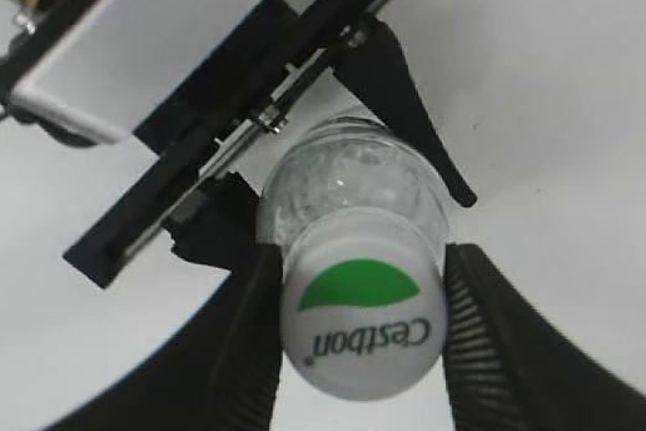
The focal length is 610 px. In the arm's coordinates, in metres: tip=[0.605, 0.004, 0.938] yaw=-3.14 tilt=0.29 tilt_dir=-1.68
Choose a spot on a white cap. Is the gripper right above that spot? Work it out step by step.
White cap: pixel (362, 317)
Going straight down, the gripper lands at: (365, 291)
Offset right in the image ~ -0.002 m
Offset up in the image ~ 0.001 m
Image right, in the arm's axes = (cos(yaw), sin(yaw)) = (cos(-3.14), sin(-3.14)) = (-1.000, -0.002)
Image up, in the arm's axes = (-sin(yaw), cos(yaw)) = (0.002, -1.000)
Move = offset right * image right + offset up * image up = -0.002 * (-1.000, -0.002) + 0.001 * (0.002, -1.000) = (0.002, -0.001) m
Target = tip + move = (0.605, 0.004) + (0.002, -0.001) = (0.607, 0.003) m
Distance to move = sqrt(0.002**2 + (-0.001)**2) = 0.002 m
Lined up (within 0.02 m)? 0.002 < 0.02, so yes
